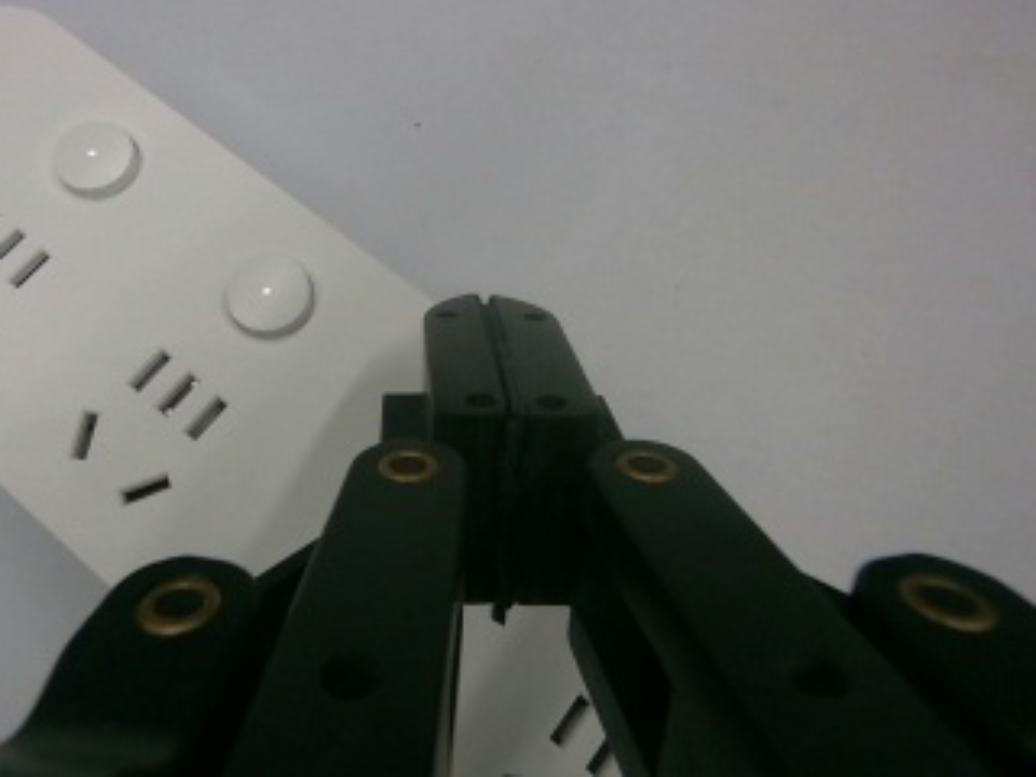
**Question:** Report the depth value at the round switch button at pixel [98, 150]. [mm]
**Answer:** 124 mm.

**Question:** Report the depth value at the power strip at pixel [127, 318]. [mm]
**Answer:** 118 mm.

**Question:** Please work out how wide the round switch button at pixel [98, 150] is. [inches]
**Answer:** 0.6 in.

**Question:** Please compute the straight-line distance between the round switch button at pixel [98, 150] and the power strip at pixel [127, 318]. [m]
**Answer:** 0.032 m.

